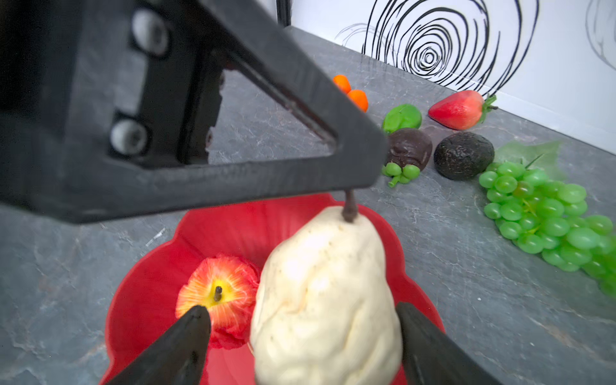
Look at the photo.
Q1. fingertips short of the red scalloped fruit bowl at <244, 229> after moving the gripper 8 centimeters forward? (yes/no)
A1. yes

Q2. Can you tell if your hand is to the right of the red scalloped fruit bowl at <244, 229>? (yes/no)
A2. yes

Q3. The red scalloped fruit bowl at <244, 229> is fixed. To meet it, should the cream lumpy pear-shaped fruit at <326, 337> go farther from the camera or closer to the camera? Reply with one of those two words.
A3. farther

